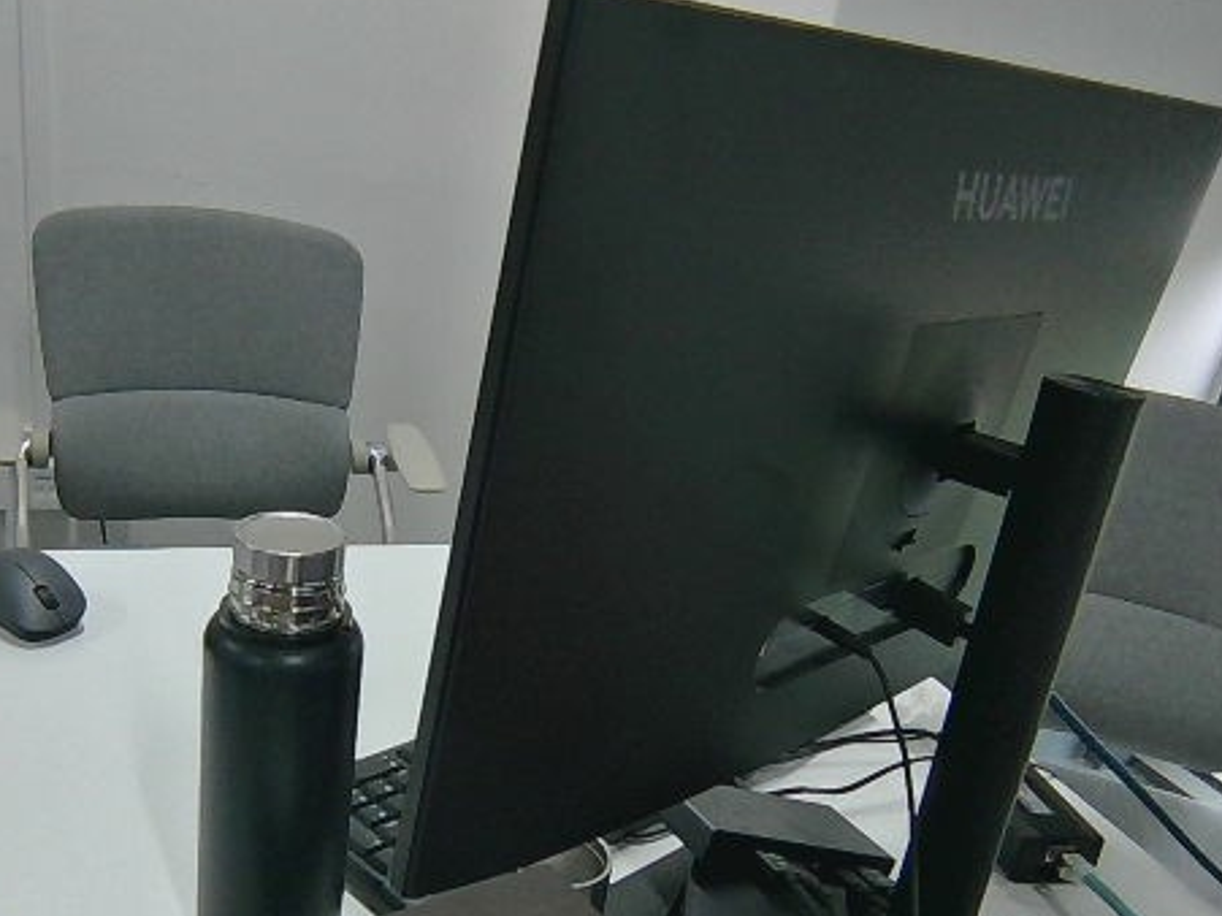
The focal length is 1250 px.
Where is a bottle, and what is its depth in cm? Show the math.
Location: (283, 646)
Endpoints: (200, 736), (354, 742)
Span in pixels = √((354 − 200)² + (742 − 736)²) = 154 px
True span ≈ 6.8 cm
Depth = focal length × true span / span in pixels = 1250 × 6.8 / 154 = 55.2 cm
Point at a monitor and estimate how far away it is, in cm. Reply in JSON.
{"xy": [800, 253], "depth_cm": 43.1}
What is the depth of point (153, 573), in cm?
98.5
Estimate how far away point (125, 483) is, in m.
1.726
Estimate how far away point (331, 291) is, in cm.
176.2
